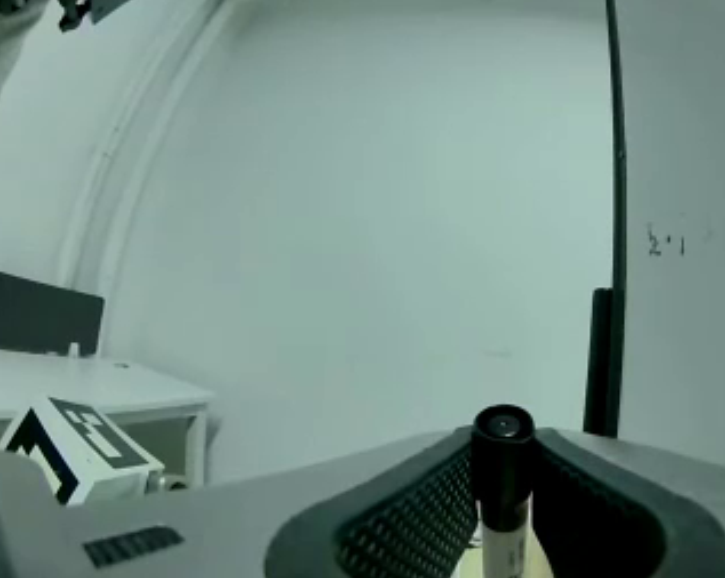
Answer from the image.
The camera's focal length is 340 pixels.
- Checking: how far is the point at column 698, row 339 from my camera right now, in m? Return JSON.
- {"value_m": 0.12}
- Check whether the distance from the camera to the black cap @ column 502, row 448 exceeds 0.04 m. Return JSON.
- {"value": true}
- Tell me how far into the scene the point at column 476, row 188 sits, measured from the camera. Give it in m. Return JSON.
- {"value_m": 1.34}
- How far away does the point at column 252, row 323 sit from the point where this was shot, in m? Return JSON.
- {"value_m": 1.61}
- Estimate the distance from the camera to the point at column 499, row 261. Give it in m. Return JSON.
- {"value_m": 1.27}
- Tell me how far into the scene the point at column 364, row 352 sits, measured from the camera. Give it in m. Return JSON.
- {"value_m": 1.41}
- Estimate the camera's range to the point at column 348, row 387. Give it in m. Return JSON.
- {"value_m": 1.42}
